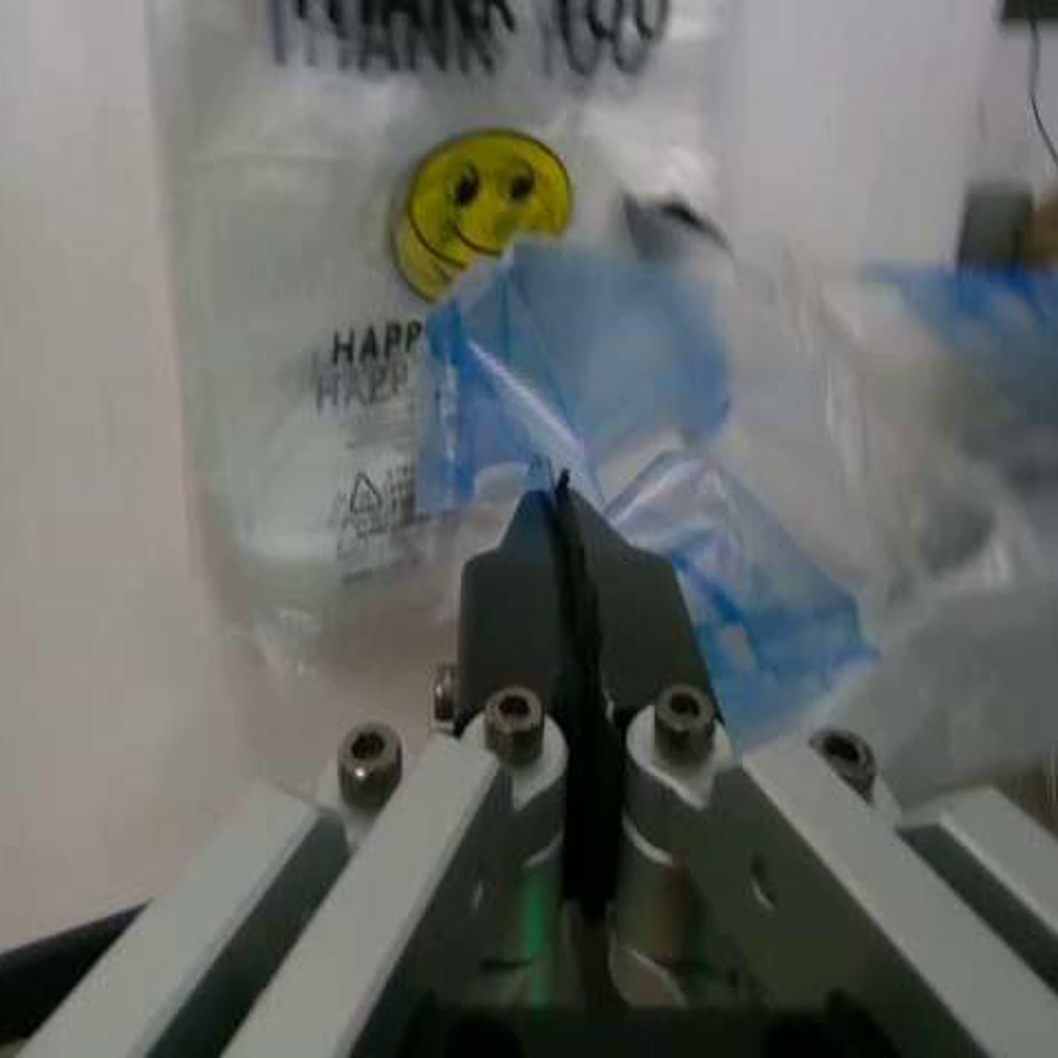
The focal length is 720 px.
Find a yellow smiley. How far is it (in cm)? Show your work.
Position in the image: (488, 188)
Edge pixels: (396, 243), (558, 159)
Apparent span = sqrt((558 - 396)^2 + (243 - 159)^2) = 182 px
Real span: about 11.1 cm
Distance from the camera = focal length * real span / apparent span = 720 * 11.1 / 182 = 43.9 cm
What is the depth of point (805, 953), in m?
0.067
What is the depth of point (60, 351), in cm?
38.4
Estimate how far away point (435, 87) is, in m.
0.393
